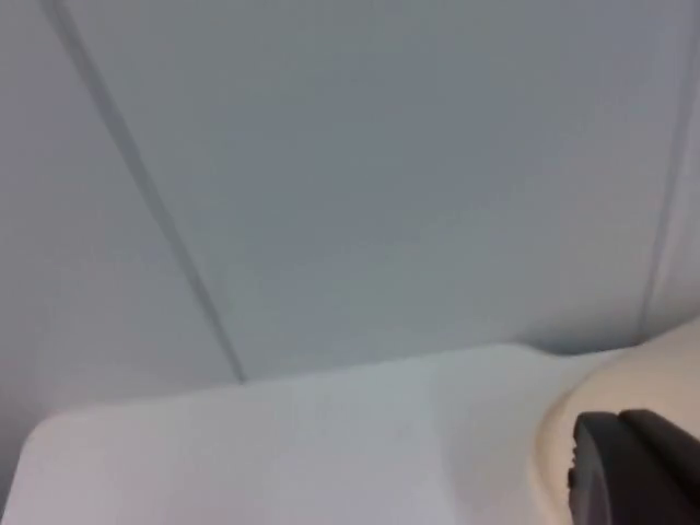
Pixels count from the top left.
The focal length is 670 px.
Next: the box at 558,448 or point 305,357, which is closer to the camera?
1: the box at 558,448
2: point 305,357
1: the box at 558,448

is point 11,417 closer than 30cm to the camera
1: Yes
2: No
2: No

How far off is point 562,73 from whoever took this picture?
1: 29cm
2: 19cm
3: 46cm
3: 46cm

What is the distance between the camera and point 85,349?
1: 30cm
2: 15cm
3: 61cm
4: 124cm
3: 61cm

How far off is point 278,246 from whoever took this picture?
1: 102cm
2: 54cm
2: 54cm

